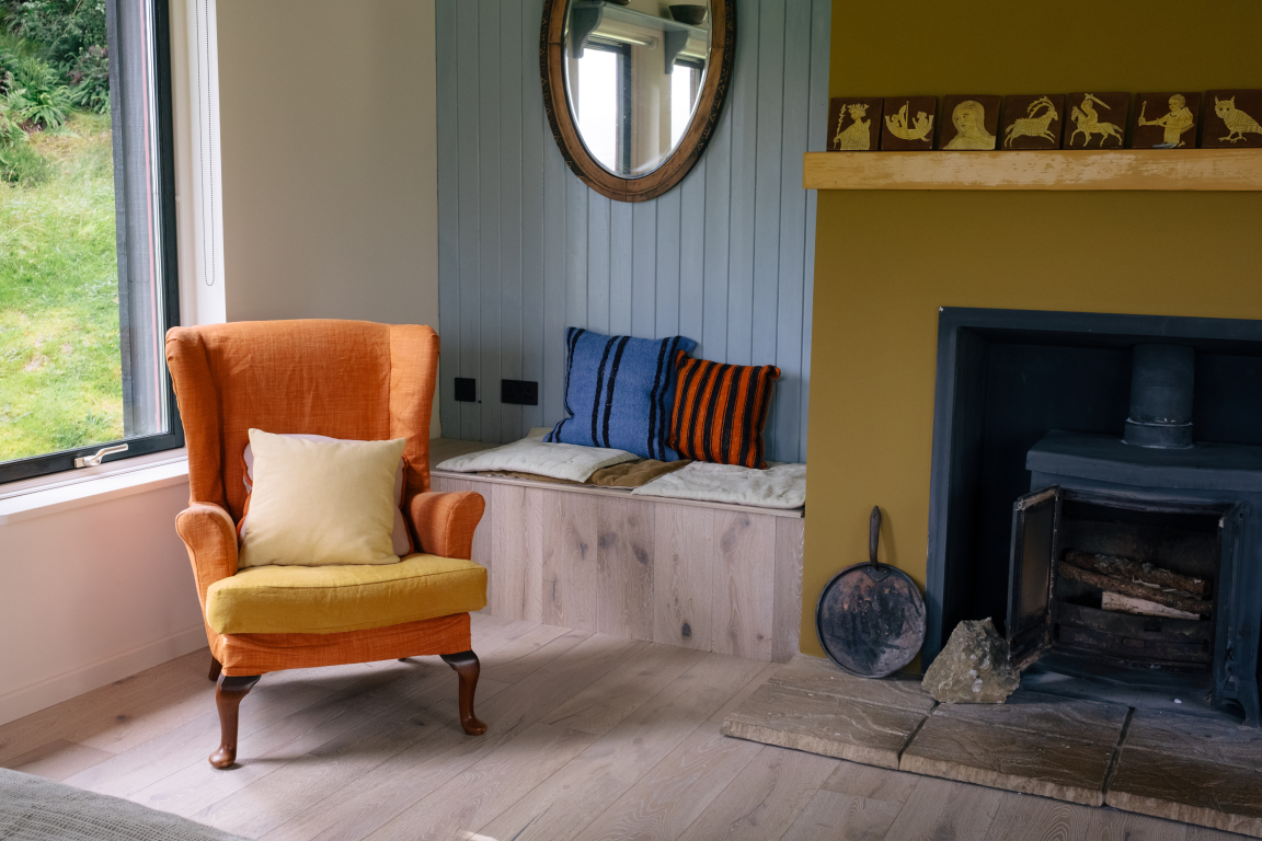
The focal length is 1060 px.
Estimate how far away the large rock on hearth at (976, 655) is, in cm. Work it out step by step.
Endpoints: (922, 679), (1019, 679)
Actual size ≈ 23.9 cm
Apparent size = 1019 − 922 = 97 px
Depth = focal length × actual size / apparent size = 1060 × 23.9 / 97 = 261.2 cm
